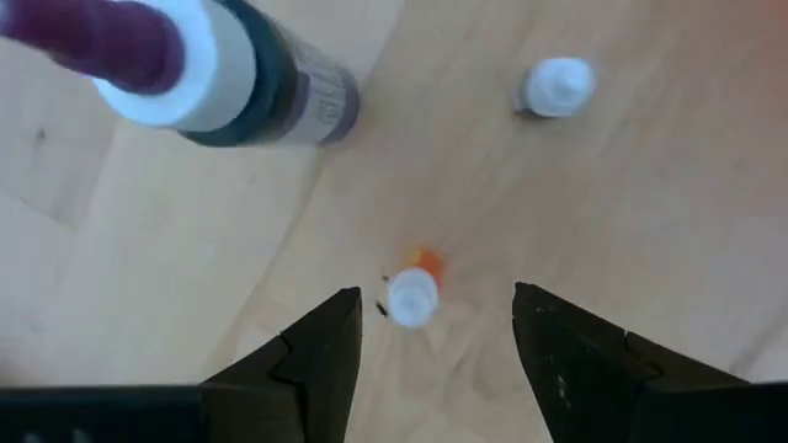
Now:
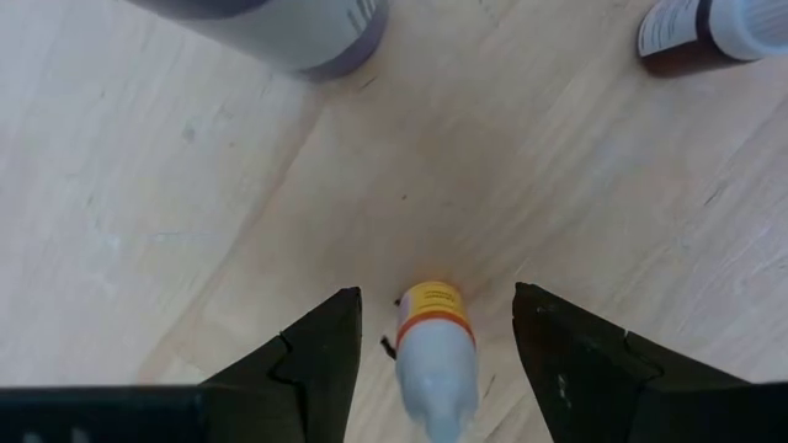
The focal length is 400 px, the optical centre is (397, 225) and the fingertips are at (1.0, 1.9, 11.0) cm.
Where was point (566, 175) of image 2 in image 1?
[489, 179]
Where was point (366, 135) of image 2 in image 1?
[359, 170]
